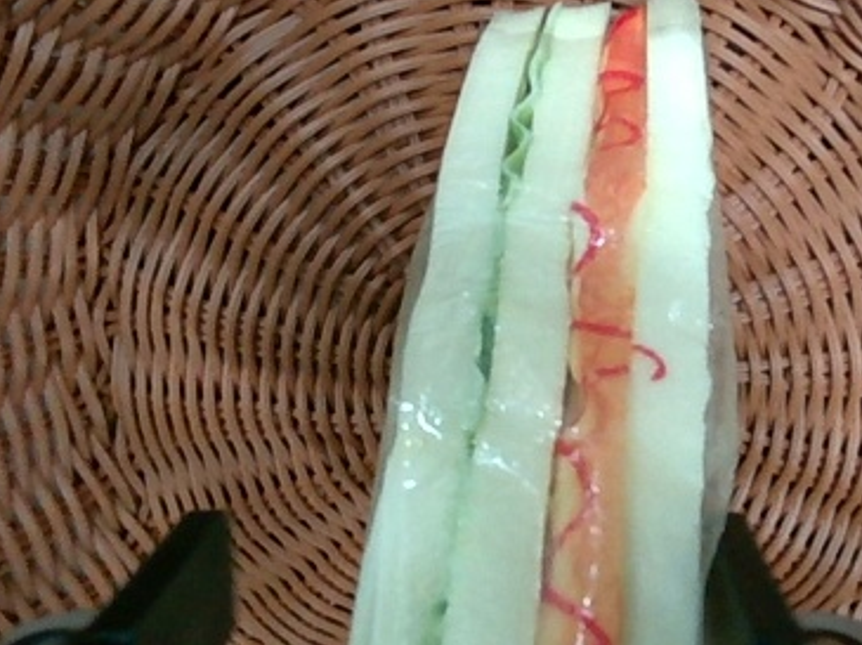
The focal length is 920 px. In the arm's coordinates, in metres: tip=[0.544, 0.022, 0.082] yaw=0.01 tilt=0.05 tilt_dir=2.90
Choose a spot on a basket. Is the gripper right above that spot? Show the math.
Basket: at (147, 154)
Where the gripper would land: (472, 537)
Error right in the picture ≈ -0.089 m
Error up in the picture ≈ 0.064 m
Picture right, in the arm's axes = (cos(yaw), sin(yaw)) = (cos(0.01), sin(0.01)) = (1.000, 0.010)
Picture up, in the arm's axes = (-sin(yaw), cos(yaw)) = (-0.010, 1.000)
Move = error right × picture right + error up × picture up = -0.089 × (1.000, 0.010) + 0.064 × (-0.010, 1.000) = (-0.090, 0.063) m
Target = tip + move = (0.544, 0.022) + (-0.090, 0.063) = (0.454, 0.085) m
Distance to move = √((-0.090)² + 0.063²) = 0.110 m
Lined up (within 0.02 m)? 0.110 ≥ 0.02, so no
